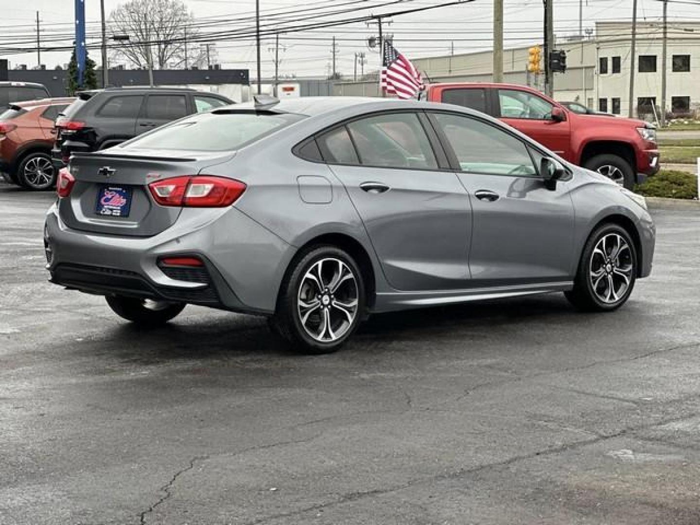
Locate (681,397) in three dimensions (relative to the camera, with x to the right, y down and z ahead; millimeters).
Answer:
(1790, 729, 7098)

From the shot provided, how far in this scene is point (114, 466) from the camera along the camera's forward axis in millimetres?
5574

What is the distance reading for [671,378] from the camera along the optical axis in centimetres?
759

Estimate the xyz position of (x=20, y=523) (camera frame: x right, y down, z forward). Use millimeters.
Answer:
(-1197, 948, 4773)

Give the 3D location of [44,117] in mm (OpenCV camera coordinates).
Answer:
(-5663, -2694, 24391)

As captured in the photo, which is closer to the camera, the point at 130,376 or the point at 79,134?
the point at 130,376

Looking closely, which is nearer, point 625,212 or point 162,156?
point 162,156

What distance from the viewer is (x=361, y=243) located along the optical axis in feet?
27.3

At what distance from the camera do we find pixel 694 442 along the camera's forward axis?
6.08m

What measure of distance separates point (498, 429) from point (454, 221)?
9.28 feet

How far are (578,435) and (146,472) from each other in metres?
2.05

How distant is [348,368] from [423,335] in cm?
135

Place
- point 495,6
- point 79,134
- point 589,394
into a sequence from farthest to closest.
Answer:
point 495,6, point 79,134, point 589,394

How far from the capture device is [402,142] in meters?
8.88

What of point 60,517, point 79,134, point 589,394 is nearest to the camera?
point 60,517

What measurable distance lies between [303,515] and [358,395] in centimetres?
219

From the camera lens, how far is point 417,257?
8.71m

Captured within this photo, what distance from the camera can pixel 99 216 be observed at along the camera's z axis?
8.19 m

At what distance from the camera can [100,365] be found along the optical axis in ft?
25.8

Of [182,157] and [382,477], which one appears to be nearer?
[382,477]

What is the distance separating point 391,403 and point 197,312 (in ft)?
11.0

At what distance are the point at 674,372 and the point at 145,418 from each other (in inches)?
127

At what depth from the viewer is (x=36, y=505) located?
16.4 ft
